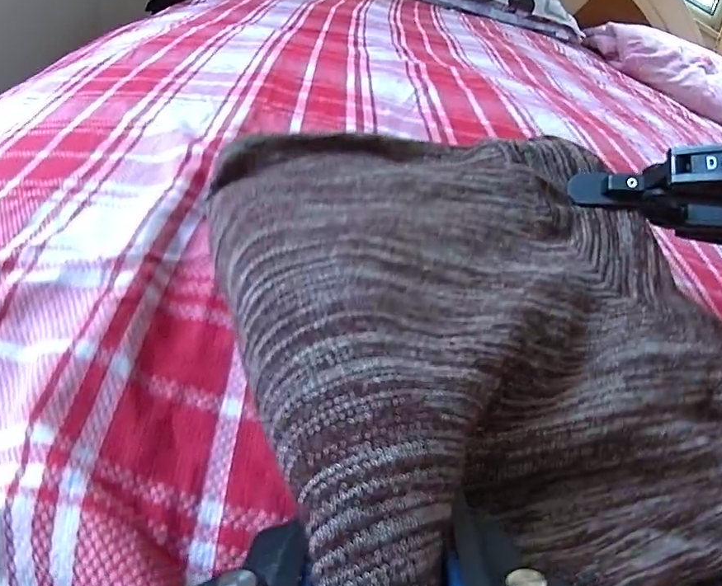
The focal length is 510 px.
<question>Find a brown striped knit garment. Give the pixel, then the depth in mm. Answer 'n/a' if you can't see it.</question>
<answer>444,327, 139mm</answer>
